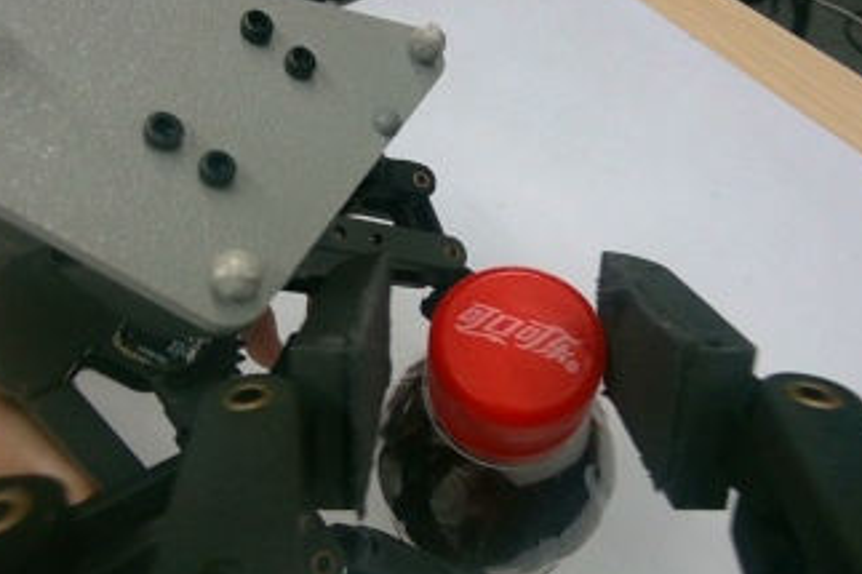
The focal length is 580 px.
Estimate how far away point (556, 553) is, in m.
0.131
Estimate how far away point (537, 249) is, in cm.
35.8
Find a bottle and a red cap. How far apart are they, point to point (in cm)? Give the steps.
Bottle: at (503, 391), depth ≈ 9.7 cm
Red cap: at (516, 351), depth ≈ 9.3 cm
Gap across the image ≈ 0.7 cm
Depth gap = 9.7 − 9.3 = 0.4 cm
Total distance = √(gap across the image² + depth gap²) = √(0.7² + 0.4²) = 0.8 cm
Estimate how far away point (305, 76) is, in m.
0.067
